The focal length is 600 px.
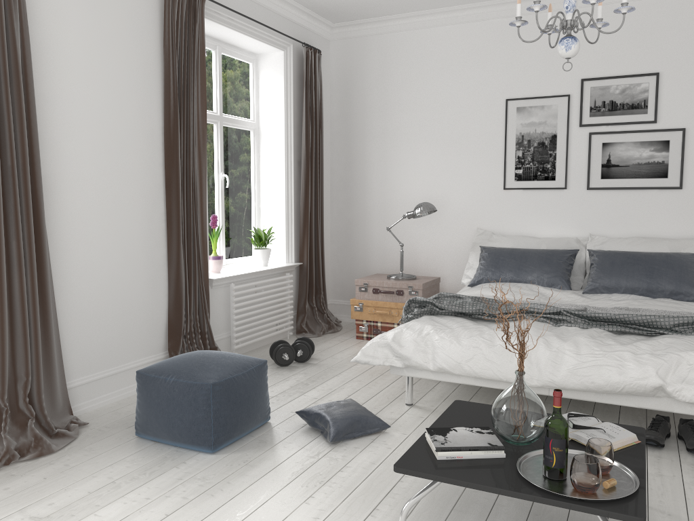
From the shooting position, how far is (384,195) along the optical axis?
6.03 m

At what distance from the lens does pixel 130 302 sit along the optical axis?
3887mm

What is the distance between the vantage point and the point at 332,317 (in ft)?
20.2

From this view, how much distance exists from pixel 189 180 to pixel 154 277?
0.72m

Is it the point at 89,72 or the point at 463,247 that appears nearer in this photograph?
the point at 89,72

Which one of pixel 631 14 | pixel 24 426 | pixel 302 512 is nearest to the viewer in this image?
pixel 302 512

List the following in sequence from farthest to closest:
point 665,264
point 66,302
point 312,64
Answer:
1. point 312,64
2. point 665,264
3. point 66,302

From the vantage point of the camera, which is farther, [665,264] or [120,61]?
[665,264]

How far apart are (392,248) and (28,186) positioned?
366 centimetres

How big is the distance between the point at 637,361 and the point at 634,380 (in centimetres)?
11

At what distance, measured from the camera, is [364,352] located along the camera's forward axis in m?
3.59

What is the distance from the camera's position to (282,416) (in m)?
3.52

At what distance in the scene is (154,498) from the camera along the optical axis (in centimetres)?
255

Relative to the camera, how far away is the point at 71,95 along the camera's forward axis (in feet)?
11.2

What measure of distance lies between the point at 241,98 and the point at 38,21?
2339 millimetres

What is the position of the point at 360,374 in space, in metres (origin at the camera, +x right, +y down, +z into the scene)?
(0.10, 0.83, 4.38)

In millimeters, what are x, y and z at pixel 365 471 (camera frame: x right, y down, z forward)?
(87, 986, 2806)

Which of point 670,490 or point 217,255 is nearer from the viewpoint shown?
point 670,490

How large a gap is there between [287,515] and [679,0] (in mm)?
4840

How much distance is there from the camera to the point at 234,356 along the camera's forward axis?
3.32 m

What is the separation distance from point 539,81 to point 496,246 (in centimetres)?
150

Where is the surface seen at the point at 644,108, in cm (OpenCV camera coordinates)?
(245, -125, 495)

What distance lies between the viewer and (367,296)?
5.42 m
